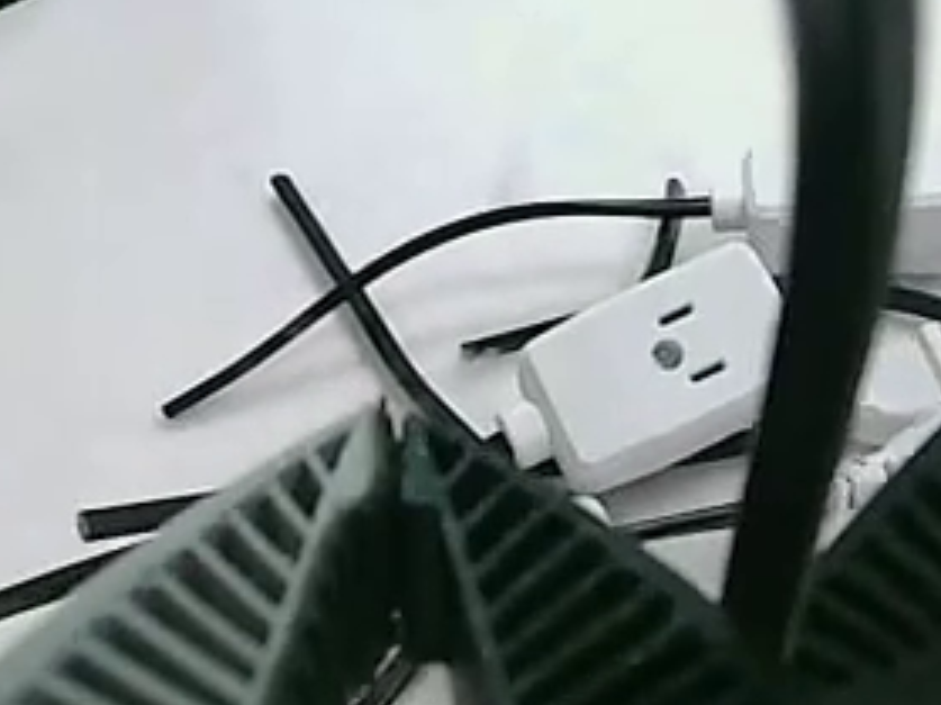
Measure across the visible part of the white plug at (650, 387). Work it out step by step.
True size ≈ 3.1 cm
Opposite edges: (610, 302), (684, 457)
Size in pixels = sqrt((684 - 610)^2 + (457 - 302)^2) = 172 px
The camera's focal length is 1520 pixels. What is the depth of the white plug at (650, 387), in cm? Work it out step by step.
Distance from the camera = focal length * true size / size in pixels = 1520 * 3.1 / 172 = 27.4 cm
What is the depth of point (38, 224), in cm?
39.7
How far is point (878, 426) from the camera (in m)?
0.28
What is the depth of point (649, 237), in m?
0.34
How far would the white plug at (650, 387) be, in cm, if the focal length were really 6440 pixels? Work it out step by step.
Distance from the camera = focal length * true size / size in pixels = 6440 * 3.1 / 172 = 116.1 cm
